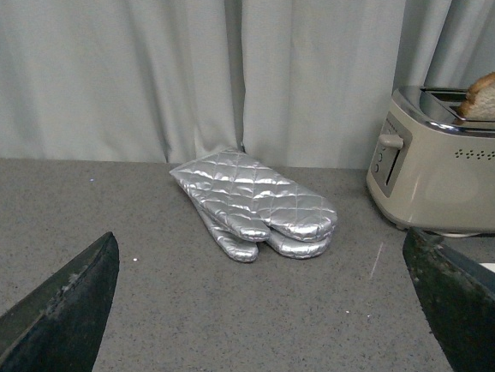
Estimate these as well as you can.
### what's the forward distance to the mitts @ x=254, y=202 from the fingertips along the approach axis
36.9 cm

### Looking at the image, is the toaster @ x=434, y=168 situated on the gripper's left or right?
right

